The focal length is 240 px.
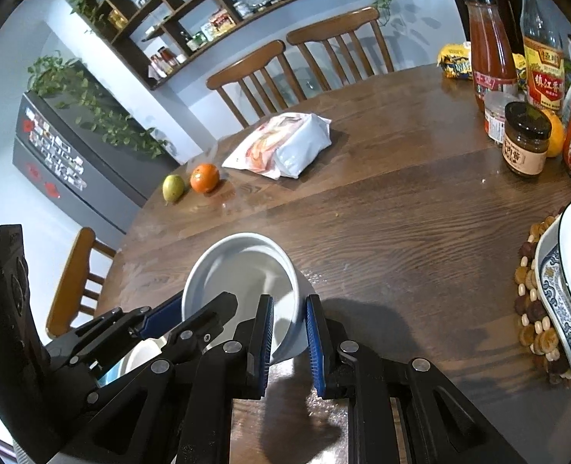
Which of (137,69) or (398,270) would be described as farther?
(137,69)

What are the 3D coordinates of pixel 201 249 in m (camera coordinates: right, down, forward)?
(-0.136, 0.028, 0.367)

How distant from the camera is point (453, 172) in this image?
216 mm

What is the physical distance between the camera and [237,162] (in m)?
0.429

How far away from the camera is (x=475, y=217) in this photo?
0.581ft

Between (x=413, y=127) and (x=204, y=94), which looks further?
(x=204, y=94)

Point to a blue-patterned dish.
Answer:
(559, 316)

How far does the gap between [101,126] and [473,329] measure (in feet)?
5.384

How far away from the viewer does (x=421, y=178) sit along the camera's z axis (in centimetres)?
23.4

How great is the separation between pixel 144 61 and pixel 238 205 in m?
1.382

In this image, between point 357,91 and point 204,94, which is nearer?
point 357,91

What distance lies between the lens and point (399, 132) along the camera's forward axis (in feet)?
0.962

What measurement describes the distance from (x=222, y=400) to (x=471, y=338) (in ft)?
0.598

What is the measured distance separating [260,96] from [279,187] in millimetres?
998

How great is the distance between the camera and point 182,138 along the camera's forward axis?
1333 mm

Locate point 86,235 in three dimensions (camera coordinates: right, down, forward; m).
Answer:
(-0.724, 0.005, 0.644)

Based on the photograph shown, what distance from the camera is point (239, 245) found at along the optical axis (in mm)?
153

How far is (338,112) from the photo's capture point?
40.2 centimetres
